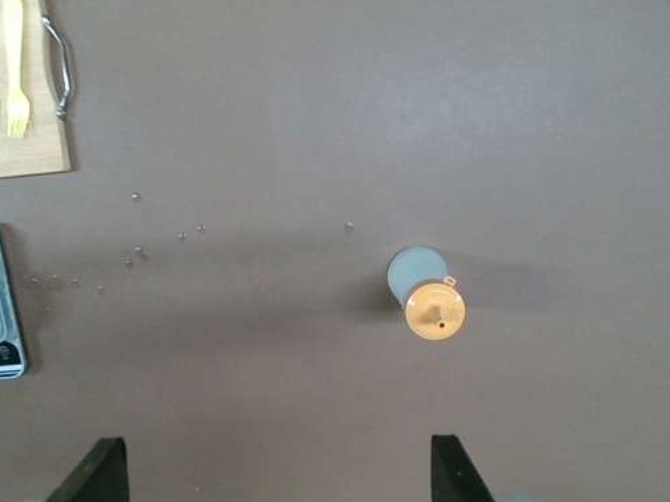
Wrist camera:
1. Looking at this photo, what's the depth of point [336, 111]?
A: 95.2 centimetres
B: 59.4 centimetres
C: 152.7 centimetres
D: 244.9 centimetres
B
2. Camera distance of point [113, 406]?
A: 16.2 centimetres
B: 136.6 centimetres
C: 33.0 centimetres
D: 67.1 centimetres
D
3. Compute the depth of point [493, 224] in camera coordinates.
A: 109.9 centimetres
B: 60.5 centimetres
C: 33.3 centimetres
B
